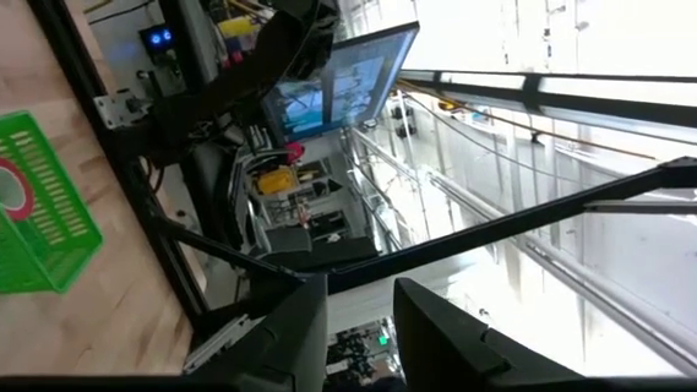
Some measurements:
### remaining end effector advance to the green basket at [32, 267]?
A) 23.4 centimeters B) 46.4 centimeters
A

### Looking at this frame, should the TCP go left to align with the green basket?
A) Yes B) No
A

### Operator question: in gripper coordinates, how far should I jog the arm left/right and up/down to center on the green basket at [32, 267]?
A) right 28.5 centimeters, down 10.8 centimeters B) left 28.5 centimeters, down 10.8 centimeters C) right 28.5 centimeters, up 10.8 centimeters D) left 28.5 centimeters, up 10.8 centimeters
B

